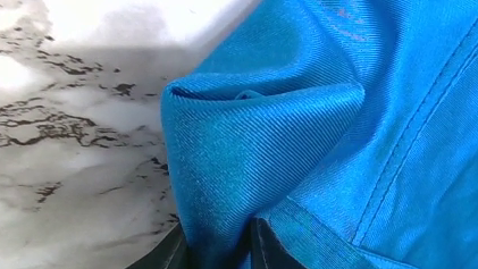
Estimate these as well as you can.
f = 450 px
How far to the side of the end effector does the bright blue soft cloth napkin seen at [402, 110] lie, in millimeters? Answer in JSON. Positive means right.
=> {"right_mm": 70}
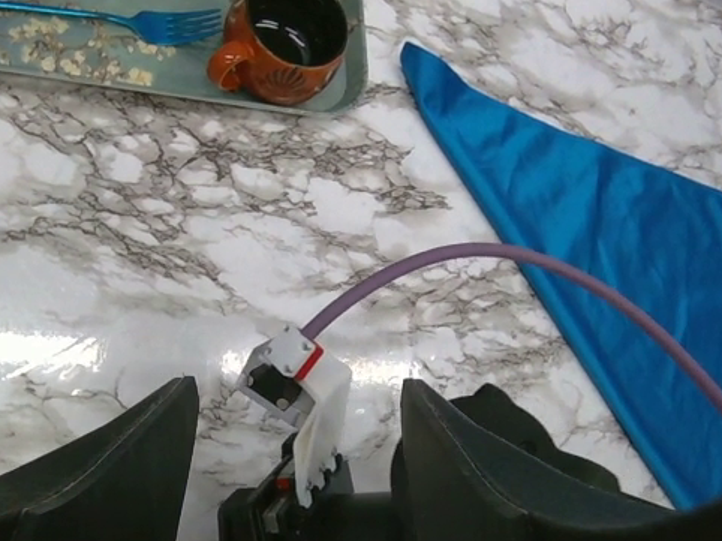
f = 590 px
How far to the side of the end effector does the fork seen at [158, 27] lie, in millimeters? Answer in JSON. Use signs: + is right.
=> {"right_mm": -107}
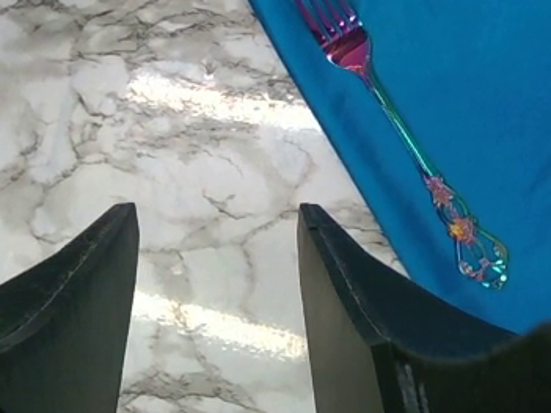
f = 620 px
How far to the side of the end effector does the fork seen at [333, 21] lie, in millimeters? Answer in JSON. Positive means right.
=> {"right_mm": 61}
